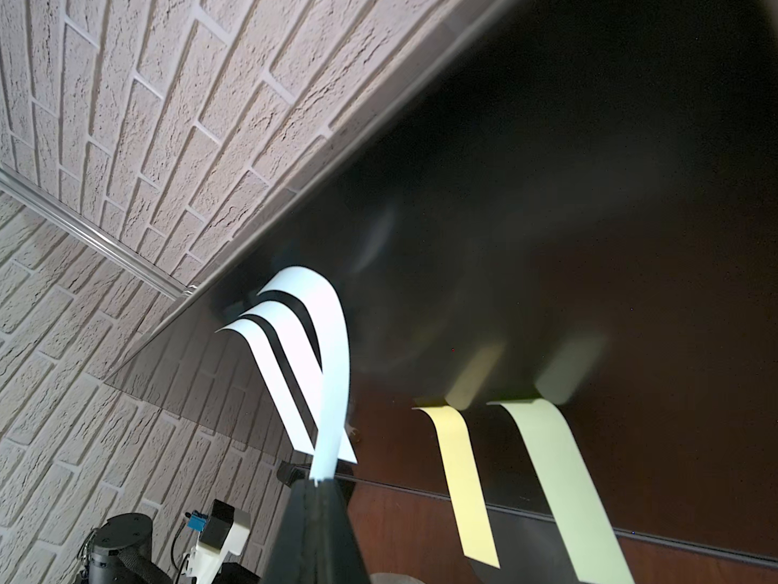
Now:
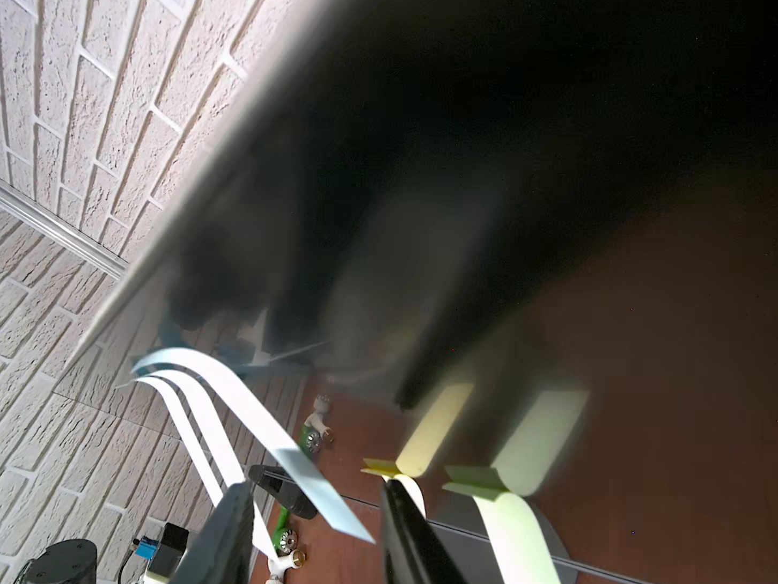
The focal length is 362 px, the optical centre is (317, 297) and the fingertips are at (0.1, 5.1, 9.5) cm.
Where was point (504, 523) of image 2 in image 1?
[532, 424]
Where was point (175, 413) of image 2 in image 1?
[260, 353]
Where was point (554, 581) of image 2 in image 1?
[575, 466]
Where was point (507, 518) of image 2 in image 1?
[535, 419]
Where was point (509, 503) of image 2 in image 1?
[542, 407]
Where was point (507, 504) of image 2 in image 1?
[540, 408]
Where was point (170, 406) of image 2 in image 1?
[256, 347]
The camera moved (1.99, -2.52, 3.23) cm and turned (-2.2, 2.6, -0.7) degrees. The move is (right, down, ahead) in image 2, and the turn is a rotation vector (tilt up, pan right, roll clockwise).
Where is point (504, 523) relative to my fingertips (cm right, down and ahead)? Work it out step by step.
In image 1: (532, 424)
Lens distortion: small
With the camera's turn undone = (532, 424) rotated by (2.2, -2.6, 0.7) degrees = (506, 408)
Shift in y = 408 − 523 = -115 px
Pixels from centre = 408 − 297 = 111 px
Depth = (focal length × move down − pixels from centre × move ahead) ÷ shift = (362 × (-2.52) − 111 × 3.23) ÷ (-115) = (-912.24 − 358.53) ÷ (-115) = -1270.77 ÷ (-115) = 11.1 cm
Right of the camera ≈ 5.8 cm
Down from the camera ≈ 6.5 cm
From the fingertips = (right, down, depth) − fingertips = (5.8, 6.5, 11.1) − (0.1, 5.1, 9.5) = (5.7, 1.4, 1.6) cm
Between the fingers? no
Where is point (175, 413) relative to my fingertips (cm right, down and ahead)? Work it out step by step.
In image 1: (260, 353)
Lens distortion: small
With the camera's turn undone = (260, 353) rotated by (2.2, -2.6, 0.7) degrees = (243, 338)
Shift in y = 338 − 413 = -75 px
Pixels from centre = 338 − 297 = 41 px
Depth = (focal length × move down − pixels from centre × move ahead) ÷ shift = (362 × (-2.52) − 41 × 3.23) ÷ (-75) = (-912.24 − 132.43) ÷ (-75) = -1044.67 ÷ (-75) = 13.9 cm
Right of the camera ≈ -5.4 cm
Down from the camera ≈ 4.2 cm
From the fingertips = (right, down, depth) − fingertips = (-5.4, 4.2, 13.9) − (0.1, 5.1, 9.5) = (-5.5, -0.9, 4.4) cm
Between the fingers? no
